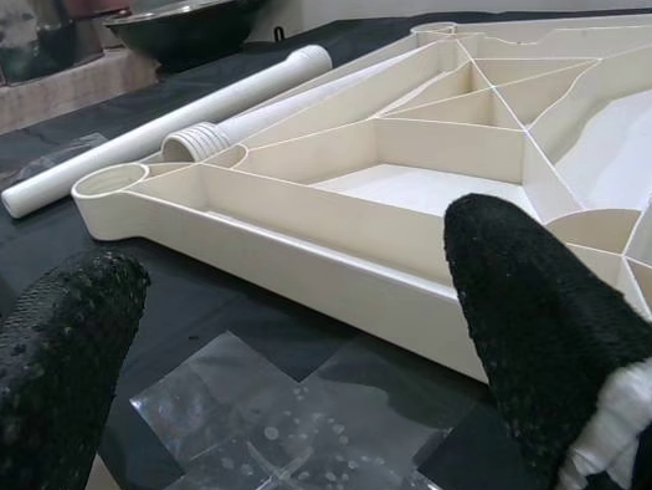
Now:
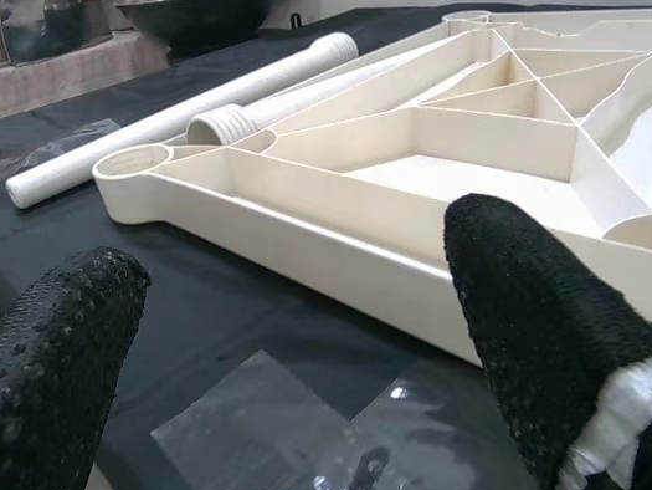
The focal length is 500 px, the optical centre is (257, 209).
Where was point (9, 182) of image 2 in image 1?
[4, 194]
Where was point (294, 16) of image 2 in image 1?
[278, 30]
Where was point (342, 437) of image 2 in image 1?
[291, 395]
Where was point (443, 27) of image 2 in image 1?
[413, 39]
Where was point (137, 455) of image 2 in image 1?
[117, 419]
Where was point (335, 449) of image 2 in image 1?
[285, 405]
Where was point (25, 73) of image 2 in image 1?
[19, 93]
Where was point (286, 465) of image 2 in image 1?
[242, 420]
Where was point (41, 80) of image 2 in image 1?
[35, 98]
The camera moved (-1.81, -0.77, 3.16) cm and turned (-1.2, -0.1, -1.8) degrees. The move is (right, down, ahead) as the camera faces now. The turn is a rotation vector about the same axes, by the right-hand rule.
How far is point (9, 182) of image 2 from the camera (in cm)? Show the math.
In image 1: (4, 194)
Lens distortion: small
Without the rotation = (4, 194) rotated by (1.2, 0.1, 1.8) degrees = (6, 176)
Shift in y = 176 - 182 = -6 px, too small to triangulate
Depth: about 38.7 cm
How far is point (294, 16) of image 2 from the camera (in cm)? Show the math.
In image 1: (278, 30)
Lens distortion: small
Without the rotation = (278, 30) rotated by (1.2, 0.1, 1.8) degrees = (285, 19)
Shift in x = 285 - 294 = -9 px, too small to triangulate
Depth: about 97.7 cm
